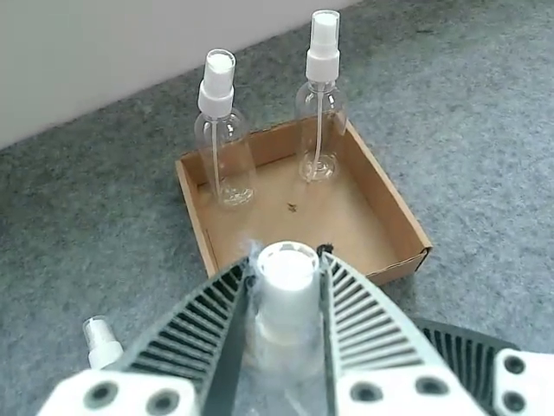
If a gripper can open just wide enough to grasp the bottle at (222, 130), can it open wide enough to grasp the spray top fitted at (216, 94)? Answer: Yes.
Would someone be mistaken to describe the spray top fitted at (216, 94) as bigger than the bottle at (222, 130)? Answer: Yes.
